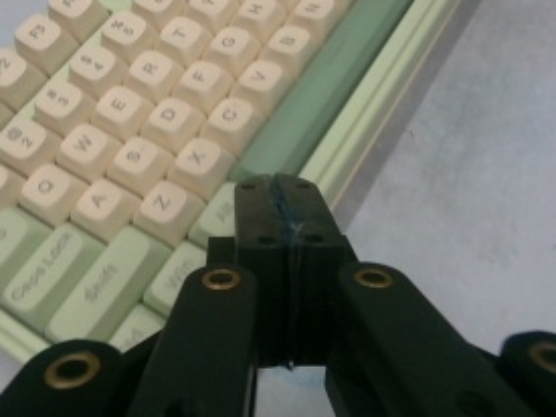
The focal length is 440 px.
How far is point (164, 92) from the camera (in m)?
0.157
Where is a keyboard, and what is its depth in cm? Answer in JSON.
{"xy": [45, 209], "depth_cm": 13.8}
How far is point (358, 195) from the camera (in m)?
0.160
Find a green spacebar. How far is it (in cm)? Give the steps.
Location: (282, 144)
Edges: (304, 76), (342, 102)
Size in the image = √((342 − 304)² + (102 − 76)²) = 46 px
True size ≈ 1.6 cm
Distance from the camera = focal length × true size ÷ size in the image = 440 × 1.6 ÷ 46 = 15.3 cm
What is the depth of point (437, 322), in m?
0.067
